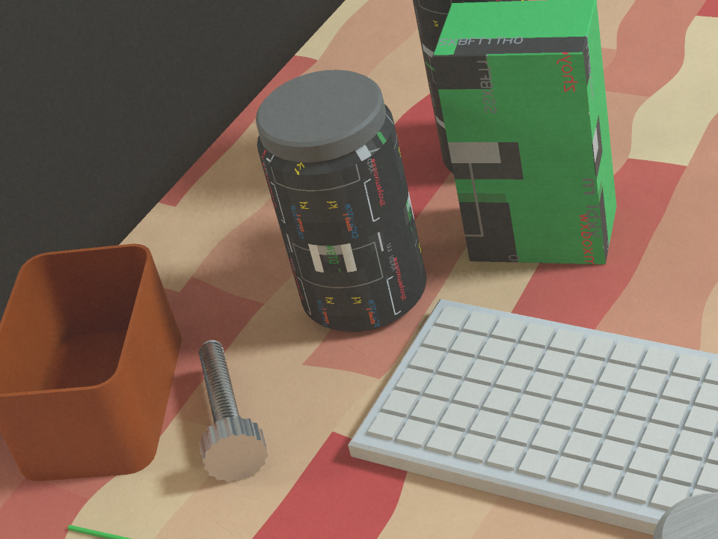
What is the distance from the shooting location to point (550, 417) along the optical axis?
2.792ft

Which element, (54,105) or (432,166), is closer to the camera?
(432,166)

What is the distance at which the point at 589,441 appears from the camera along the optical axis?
2.730ft

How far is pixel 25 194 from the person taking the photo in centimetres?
146.1

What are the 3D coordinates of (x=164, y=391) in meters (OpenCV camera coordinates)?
(-0.123, 0.077, 0.939)

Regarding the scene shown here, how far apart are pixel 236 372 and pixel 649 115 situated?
359 mm

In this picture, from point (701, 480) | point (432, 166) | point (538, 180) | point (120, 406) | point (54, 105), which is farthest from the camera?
point (54, 105)

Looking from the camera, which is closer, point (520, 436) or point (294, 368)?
point (520, 436)

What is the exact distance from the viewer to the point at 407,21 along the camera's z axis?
4.053ft

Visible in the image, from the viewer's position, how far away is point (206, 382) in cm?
91.9

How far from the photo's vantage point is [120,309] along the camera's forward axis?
98.8cm

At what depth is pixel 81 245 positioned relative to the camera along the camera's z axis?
154.9 cm

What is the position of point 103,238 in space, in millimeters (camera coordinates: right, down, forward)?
(-270, -33, 1578)

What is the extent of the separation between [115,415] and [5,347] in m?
0.094

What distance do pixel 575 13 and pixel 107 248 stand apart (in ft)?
1.074

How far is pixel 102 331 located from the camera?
39.47 inches

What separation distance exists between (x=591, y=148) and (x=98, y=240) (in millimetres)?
787
